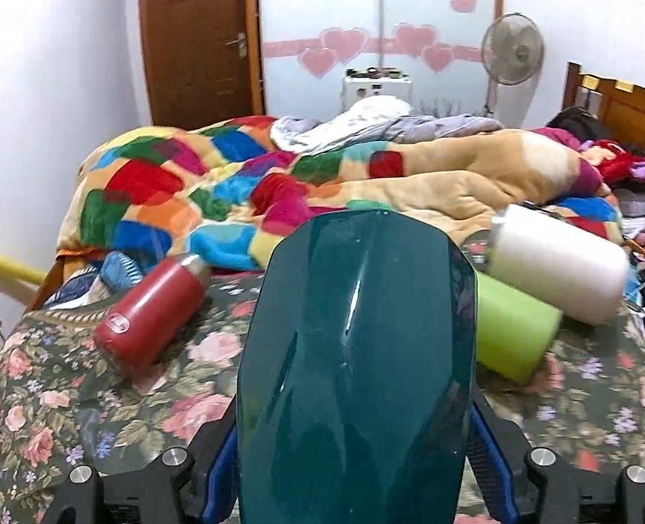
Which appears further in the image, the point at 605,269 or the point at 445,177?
the point at 445,177

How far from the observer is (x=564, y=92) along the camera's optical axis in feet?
4.01

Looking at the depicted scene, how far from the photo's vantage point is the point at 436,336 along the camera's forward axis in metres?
0.07

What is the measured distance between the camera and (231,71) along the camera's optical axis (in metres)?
2.27

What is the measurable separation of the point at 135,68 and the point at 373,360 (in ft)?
9.72

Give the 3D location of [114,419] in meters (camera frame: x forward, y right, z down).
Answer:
(0.234, -0.181, 0.125)

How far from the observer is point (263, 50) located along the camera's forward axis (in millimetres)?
1746

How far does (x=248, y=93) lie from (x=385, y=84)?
1220mm

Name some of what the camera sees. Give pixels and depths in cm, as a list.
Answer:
- dark teal cup (359, 404): 6.4 cm
- red flask (150, 311): 26.7 cm

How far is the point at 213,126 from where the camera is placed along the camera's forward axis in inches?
41.29

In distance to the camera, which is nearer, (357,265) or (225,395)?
(357,265)

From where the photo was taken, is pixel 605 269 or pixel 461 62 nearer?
pixel 605 269

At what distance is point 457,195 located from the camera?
619 mm

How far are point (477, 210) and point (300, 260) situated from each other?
593 mm

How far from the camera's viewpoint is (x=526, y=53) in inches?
52.39

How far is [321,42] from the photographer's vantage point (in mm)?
1752

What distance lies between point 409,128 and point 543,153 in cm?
32.2

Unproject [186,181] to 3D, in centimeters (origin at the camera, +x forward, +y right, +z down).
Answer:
(71.0, -29.8, -17.9)
